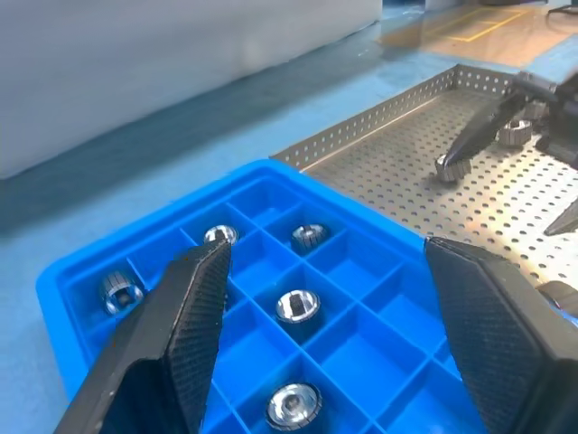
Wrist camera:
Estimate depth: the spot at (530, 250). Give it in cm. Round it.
The spot at (530, 250) sits about 32 cm away.
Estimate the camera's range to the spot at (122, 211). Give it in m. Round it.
About 0.45 m.
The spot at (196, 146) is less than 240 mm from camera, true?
no
